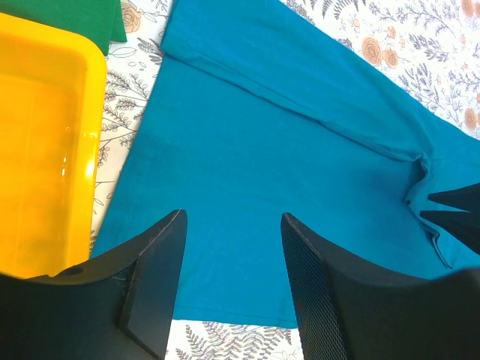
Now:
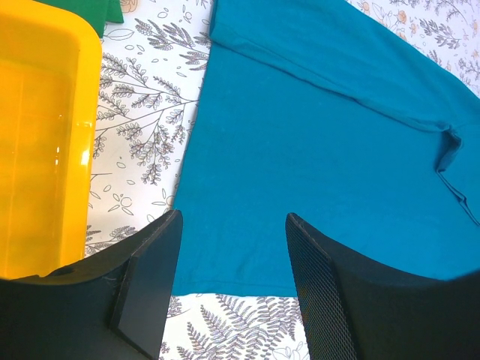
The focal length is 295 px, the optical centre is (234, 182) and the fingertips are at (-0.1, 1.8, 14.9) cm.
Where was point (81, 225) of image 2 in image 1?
[86, 229]
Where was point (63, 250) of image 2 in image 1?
[69, 252]
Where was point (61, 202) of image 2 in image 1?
[67, 208]
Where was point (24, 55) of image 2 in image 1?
[35, 73]
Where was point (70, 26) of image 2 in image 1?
[78, 47]
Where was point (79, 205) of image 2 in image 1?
[85, 210]
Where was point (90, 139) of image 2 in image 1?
[95, 149]
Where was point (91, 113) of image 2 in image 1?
[97, 125]
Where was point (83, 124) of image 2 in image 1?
[89, 135]
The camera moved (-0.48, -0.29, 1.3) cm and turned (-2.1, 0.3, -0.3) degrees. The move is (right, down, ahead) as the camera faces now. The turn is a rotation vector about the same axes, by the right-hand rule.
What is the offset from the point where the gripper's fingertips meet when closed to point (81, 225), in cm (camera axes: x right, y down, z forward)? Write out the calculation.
Same point in image 1: (86, 229)
Lens distortion: small
Without the rotation = (86, 229) rotated by (2.1, -0.3, 0.3) degrees = (85, 217)
Parallax in y = 217 - 225 = -8 px, too small to triangulate
Estimated depth ≈ 16.3 cm
Right of the camera = (x - centre x) × depth / focal length = (81 - 234) × 16.3 / 295 = -8.5 cm
Down from the camera = (y - centre y) × depth / focal length = (225 - 182) × 16.3 / 295 = 2.4 cm
Offset = (right, down, depth) - fingertips = (-8.5, 2.4, 16.3) - (-0.1, 1.8, 14.9) = (-8.4, 0.6, 1.4) cm
Is that point where the fingertips would close? no
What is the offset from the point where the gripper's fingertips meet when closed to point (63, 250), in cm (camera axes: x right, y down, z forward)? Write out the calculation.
Same point in image 1: (69, 252)
Lens distortion: small, but the parallax is too slight for a reliable depth
Estimated depth ≈ 15.8 cm
Right of the camera ≈ -9.3 cm
Down from the camera ≈ 3.7 cm
Offset = (right, down, depth) - fingertips = (-9.3, 3.7, 15.8) - (-0.1, 1.8, 14.9) = (-9.2, 1.9, 0.9) cm
Is that point where the fingertips would close? no
